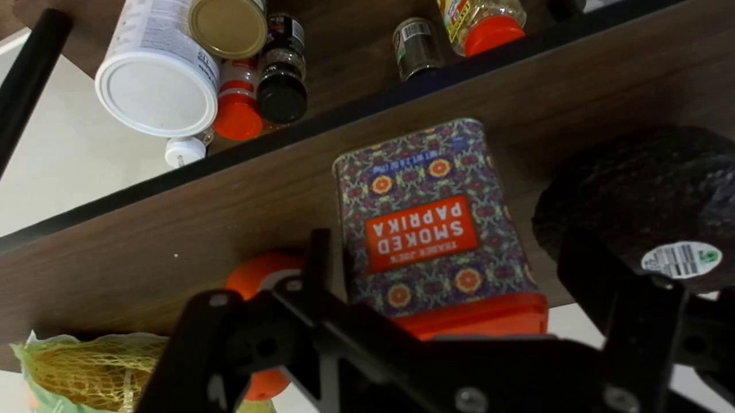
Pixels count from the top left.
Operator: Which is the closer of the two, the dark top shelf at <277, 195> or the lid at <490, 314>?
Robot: The lid.
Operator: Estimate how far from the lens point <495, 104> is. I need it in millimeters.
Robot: 170 millimeters.
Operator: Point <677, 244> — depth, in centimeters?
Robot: 15.0 centimeters.
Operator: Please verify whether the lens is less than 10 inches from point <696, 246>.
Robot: Yes.
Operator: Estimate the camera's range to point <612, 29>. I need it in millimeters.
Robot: 146 millimeters.
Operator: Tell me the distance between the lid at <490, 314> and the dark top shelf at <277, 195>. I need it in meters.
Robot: 0.118 meters.
